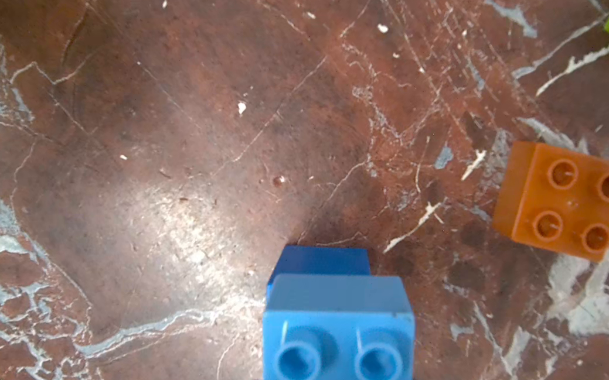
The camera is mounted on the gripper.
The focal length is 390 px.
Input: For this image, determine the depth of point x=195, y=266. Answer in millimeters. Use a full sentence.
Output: In this image, the depth of point x=195, y=266 is roughly 160 mm.
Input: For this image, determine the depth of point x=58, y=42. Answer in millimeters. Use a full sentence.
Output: In this image, the depth of point x=58, y=42 is roughly 153 mm.
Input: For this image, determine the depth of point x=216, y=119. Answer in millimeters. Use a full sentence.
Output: In this image, the depth of point x=216, y=119 is roughly 151 mm.
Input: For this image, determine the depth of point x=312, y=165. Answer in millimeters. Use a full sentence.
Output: In this image, the depth of point x=312, y=165 is roughly 150 mm.
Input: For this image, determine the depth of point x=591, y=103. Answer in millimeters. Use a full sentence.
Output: In this image, the depth of point x=591, y=103 is roughly 136 mm.
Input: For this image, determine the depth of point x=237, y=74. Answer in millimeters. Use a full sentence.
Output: In this image, the depth of point x=237, y=74 is roughly 148 mm.
